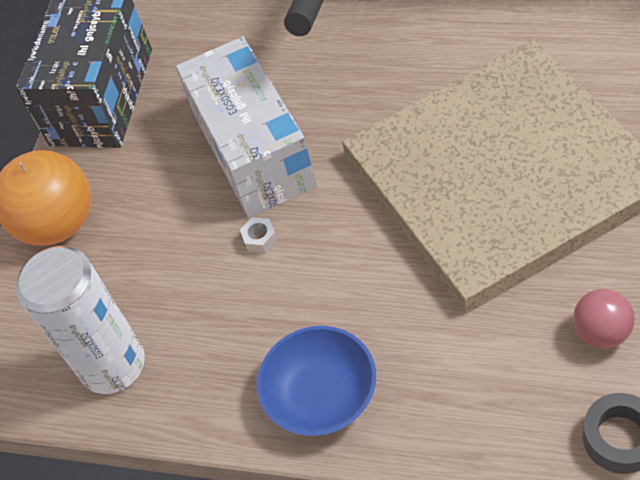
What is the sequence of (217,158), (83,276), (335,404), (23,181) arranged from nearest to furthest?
(83,276) < (335,404) < (23,181) < (217,158)

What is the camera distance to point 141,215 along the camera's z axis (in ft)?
2.91

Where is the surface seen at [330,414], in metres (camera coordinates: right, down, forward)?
(0.008, 0.127, 0.754)

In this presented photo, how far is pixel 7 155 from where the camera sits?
7.296ft

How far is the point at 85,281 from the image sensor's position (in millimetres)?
695

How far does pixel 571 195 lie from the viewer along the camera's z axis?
2.640 feet

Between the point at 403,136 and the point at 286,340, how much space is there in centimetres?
20.8

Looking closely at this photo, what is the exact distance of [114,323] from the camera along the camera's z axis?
0.74m

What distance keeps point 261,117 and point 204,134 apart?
102 mm

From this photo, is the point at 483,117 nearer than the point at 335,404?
No

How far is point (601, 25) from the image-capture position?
0.93m

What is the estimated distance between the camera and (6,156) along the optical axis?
2223mm

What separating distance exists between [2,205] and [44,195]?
0.123ft

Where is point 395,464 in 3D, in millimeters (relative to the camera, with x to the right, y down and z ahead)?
(53, 158, 729)

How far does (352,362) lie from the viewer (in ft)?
2.52

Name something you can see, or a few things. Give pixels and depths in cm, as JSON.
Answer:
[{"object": "ball", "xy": [603, 318], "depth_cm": 72.3}]

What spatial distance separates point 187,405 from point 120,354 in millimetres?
65

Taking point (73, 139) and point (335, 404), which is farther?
point (73, 139)
